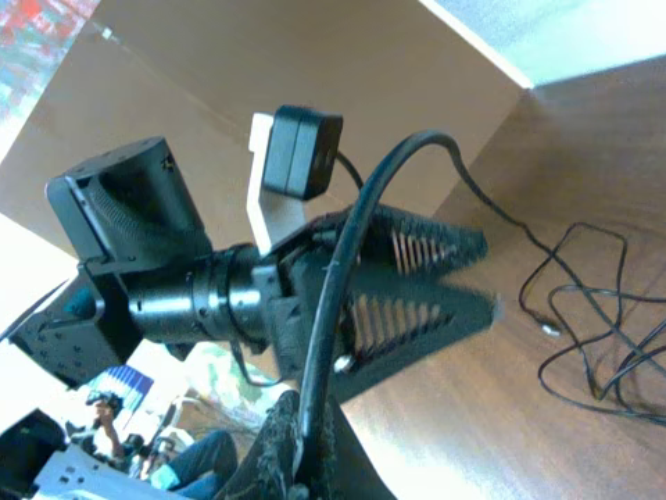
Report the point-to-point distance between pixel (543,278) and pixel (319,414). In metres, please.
0.541 meters.
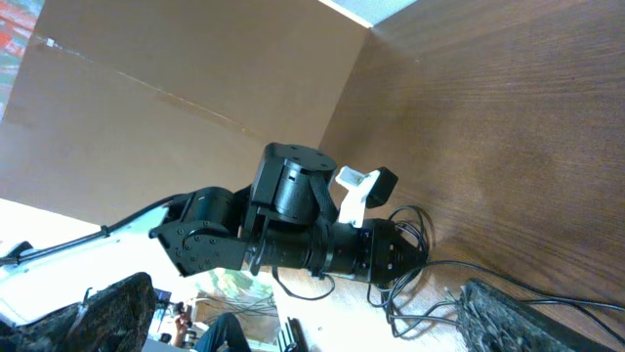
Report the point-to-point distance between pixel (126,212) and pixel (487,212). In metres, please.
0.872 meters.
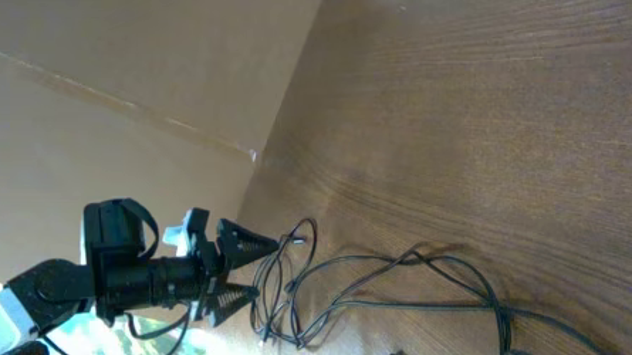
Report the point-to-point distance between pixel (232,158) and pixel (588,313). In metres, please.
0.748 meters.
